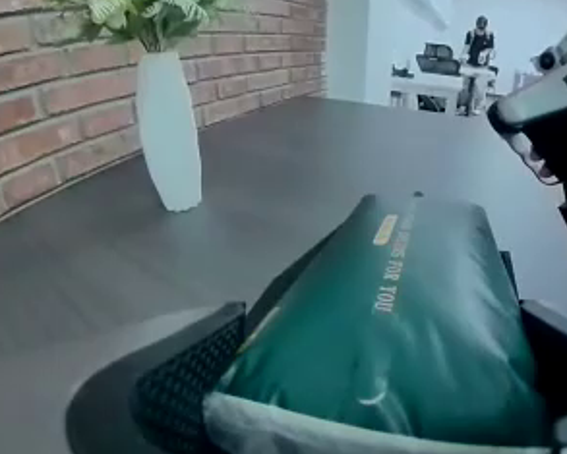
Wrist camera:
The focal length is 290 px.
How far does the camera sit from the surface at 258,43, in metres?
0.808

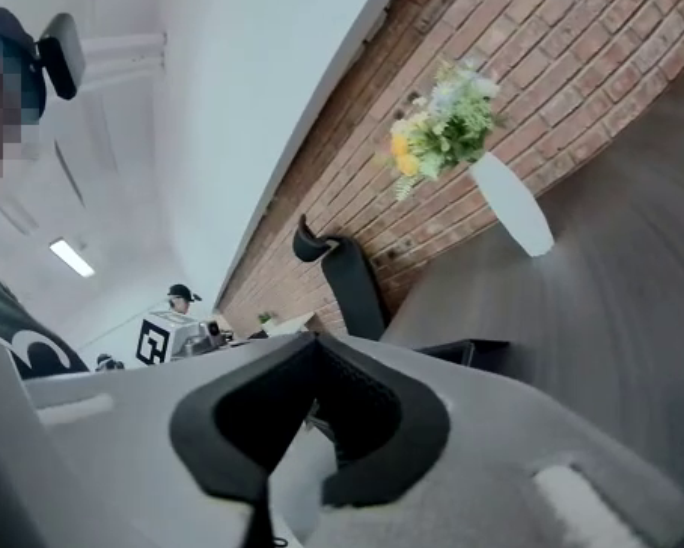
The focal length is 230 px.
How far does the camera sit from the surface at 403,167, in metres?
0.351

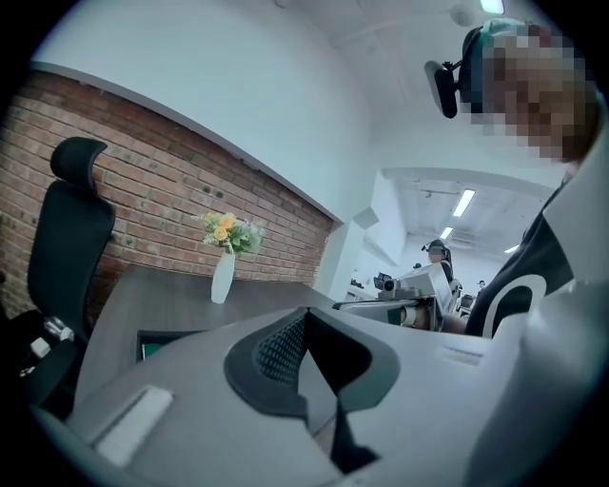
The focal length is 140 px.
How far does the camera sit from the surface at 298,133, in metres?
0.780

